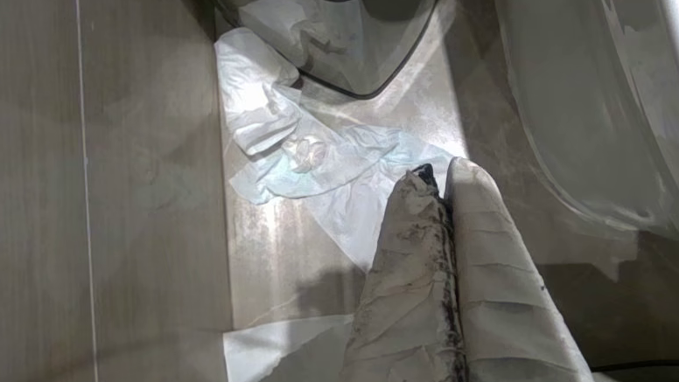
The camera is separated from the point at (265, 239) by 68 cm.
As the crow flies, the point at (132, 83) to the point at (255, 241) is 25 cm.
Seen from the camera, the point at (569, 272) lies at a depth of 65 cm.
As for the point at (393, 26) and the point at (457, 17), the farther away is the point at (457, 17).
Depth comparison of the point at (132, 83) and the point at (374, 68): the farther is the point at (374, 68).
The straight-line distance between the point at (374, 68) and the point at (265, 239) is 23 cm.
The camera sees the point at (255, 241) at a depth of 68 cm.
